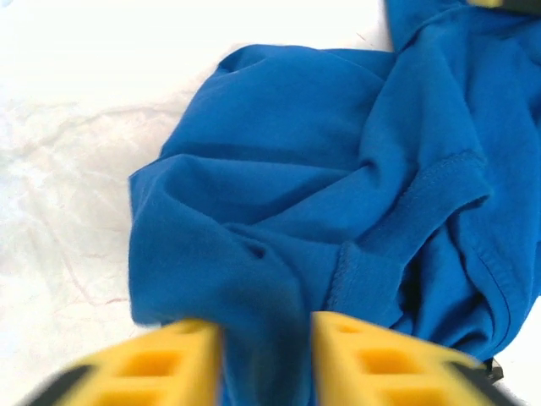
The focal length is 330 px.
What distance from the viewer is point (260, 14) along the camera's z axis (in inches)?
10.31

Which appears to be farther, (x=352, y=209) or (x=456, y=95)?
(x=456, y=95)

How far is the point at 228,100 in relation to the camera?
0.195 metres

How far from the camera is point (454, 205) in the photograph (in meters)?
0.165

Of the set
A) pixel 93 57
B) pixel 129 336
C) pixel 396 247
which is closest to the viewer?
pixel 396 247

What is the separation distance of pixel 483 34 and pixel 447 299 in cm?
19.0

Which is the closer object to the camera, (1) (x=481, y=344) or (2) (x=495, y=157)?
(1) (x=481, y=344)

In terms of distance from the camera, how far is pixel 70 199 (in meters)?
0.196

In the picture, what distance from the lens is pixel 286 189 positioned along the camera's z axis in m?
0.167

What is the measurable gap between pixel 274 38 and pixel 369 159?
0.460 ft

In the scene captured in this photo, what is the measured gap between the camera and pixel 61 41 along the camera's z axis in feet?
0.715

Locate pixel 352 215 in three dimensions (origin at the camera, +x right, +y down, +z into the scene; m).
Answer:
(0.041, 0.005, 0.157)

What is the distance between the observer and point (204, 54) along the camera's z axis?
24.1cm

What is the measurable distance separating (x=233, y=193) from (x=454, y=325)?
0.132 metres

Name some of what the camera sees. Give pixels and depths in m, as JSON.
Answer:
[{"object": "pale worktop", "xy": [58, 168], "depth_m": 0.198}, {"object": "t-shirt", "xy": [279, 152], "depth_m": 0.197}]

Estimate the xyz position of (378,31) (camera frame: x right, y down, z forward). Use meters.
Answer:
(0.098, -0.151, 0.288)

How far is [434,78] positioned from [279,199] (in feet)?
0.415

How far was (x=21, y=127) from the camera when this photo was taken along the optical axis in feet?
0.653
